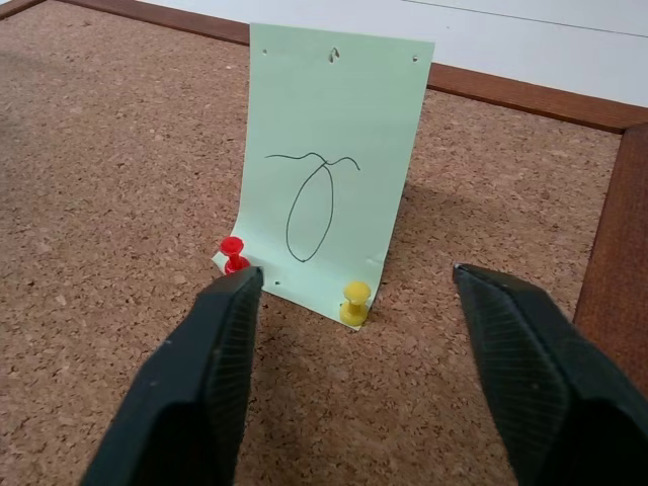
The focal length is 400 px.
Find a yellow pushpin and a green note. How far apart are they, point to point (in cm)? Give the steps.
Yellow pushpin: pixel (354, 311), depth ~ 10.6 cm
Green note: pixel (336, 98), depth ~ 11.6 cm
Offset across the image ~ 6.1 cm
Depth offset = 11.6 - 10.6 = 1.0 cm
Straight-line distance = sqrt(offset across the image**2 + depth offset**2) = sqrt(6.1**2 + 1.0**2) = 6.2 cm
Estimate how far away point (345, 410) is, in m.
0.095
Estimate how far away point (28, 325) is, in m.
0.115
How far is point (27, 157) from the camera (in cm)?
16.7
